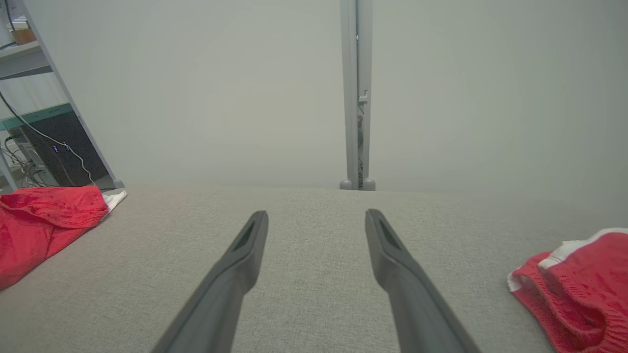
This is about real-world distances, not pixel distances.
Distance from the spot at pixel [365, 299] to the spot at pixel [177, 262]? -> Best guess: 25.4 centimetres.
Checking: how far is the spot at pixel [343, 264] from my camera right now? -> 29.8 centimetres.
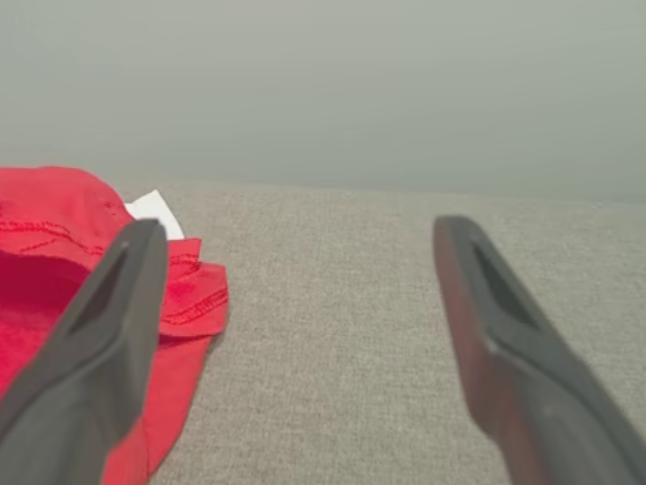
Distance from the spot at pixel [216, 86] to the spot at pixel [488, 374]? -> Best guess: 68.7 centimetres.
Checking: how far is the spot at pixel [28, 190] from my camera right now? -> 34.8 centimetres.
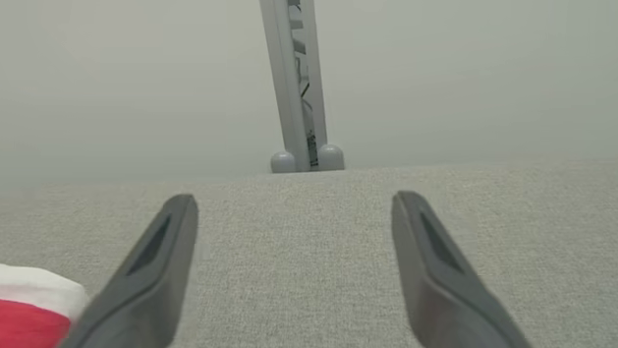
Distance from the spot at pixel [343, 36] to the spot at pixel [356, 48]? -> Best guess: 2.4 centimetres.
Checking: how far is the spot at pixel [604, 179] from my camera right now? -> 38.6 centimetres.
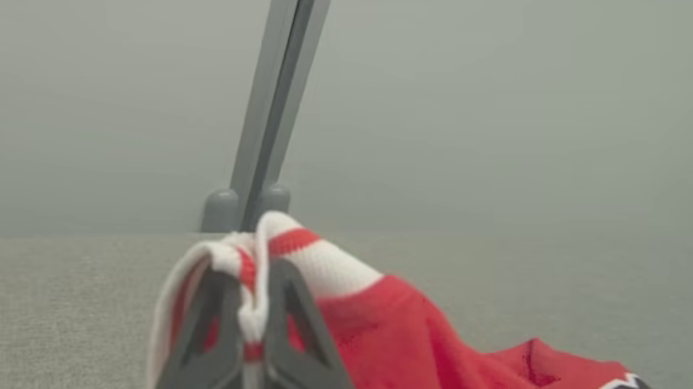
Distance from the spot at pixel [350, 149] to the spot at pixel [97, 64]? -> Best guess: 32.1 centimetres.
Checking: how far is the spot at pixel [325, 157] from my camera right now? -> 74.0 centimetres.
